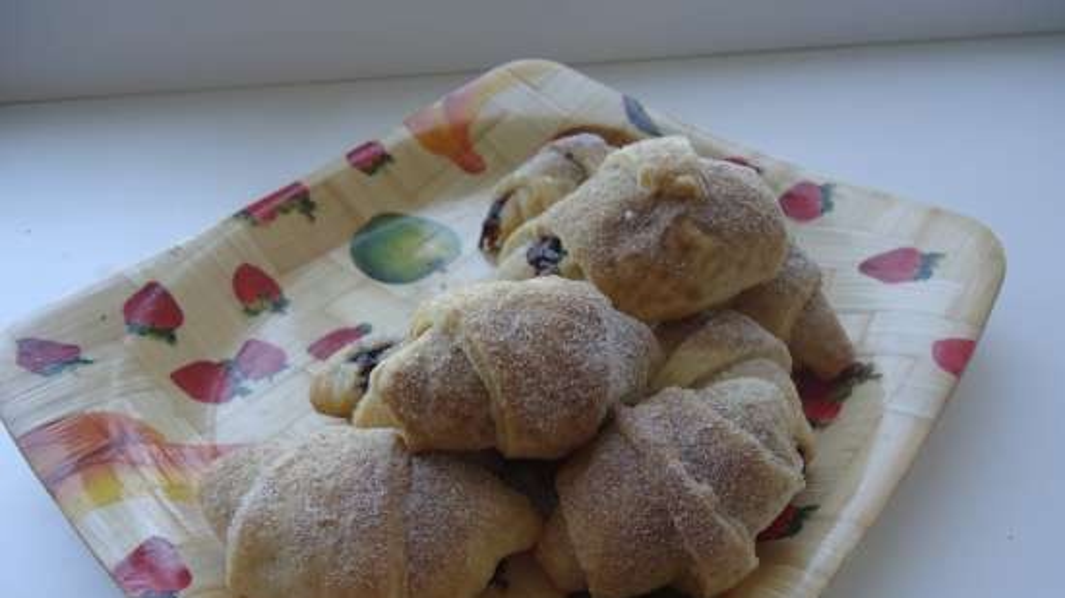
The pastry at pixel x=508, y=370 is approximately 4.8 cm in width.
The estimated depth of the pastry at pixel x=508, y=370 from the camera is 47.8 cm.
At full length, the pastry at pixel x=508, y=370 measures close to 8.0 cm.
